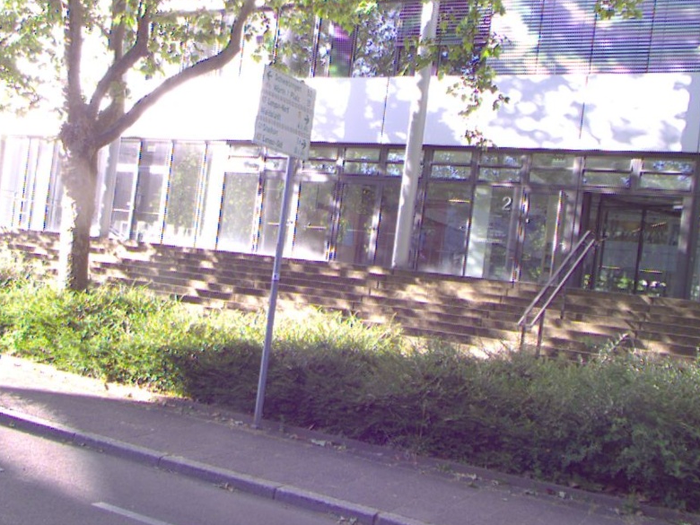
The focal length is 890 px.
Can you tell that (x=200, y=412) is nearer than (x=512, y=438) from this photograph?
No

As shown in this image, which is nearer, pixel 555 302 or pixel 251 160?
pixel 555 302

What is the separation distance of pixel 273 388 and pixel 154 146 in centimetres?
1945

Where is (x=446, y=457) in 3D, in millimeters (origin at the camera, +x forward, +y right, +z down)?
(8528, 899, 1785)

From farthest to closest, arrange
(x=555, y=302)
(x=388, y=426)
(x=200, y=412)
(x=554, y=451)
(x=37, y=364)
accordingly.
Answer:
1. (x=555, y=302)
2. (x=37, y=364)
3. (x=200, y=412)
4. (x=388, y=426)
5. (x=554, y=451)

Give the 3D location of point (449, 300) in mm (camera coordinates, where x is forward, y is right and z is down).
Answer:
(16874, 1820, 695)

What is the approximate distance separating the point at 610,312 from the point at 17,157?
22387 mm

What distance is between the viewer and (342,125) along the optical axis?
23.8 metres

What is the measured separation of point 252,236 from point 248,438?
18.2m

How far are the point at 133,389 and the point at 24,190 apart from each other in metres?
21.1

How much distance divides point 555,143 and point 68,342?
14015mm

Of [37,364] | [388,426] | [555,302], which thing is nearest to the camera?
[388,426]

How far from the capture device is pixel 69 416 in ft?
28.2

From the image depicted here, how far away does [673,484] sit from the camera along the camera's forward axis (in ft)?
25.3

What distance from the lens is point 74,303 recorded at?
1124cm

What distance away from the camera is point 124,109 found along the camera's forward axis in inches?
518

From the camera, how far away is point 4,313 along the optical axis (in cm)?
1135

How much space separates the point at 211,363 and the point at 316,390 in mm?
1316

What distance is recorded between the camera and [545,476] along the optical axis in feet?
26.7

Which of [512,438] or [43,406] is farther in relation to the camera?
[43,406]

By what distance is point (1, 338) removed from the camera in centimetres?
1134

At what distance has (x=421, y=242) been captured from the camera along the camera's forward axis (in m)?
22.9

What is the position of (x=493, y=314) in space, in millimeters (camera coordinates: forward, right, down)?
(16082, 2512, 907)
